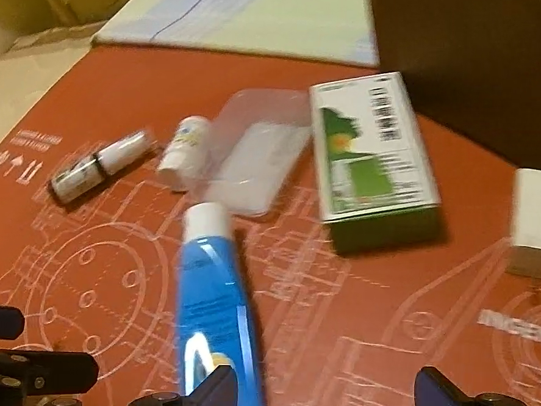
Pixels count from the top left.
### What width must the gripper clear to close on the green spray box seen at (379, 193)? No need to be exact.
2 inches

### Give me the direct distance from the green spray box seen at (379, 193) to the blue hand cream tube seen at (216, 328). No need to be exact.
4 inches

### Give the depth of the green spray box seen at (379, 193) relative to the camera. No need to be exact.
9 inches

